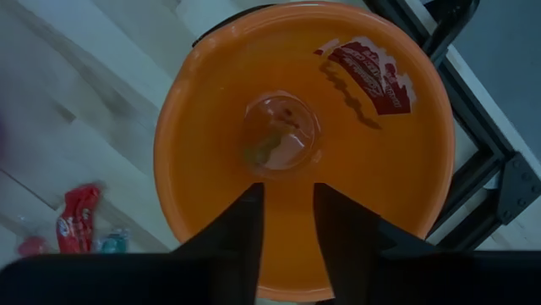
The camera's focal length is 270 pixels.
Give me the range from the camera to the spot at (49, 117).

I'd say 254 mm.

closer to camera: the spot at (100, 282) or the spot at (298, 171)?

It looks like the spot at (100, 282) is nearer.

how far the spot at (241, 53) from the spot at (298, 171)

Somewhere around 153 mm.

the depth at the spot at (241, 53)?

It's about 146 mm away.

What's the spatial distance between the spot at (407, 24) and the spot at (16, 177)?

The distance is about 402 mm.

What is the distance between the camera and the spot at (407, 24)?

I'd say 259 mm.

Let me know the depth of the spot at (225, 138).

The spot at (225, 138) sits about 252 mm away.

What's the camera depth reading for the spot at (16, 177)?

260 mm, roughly.

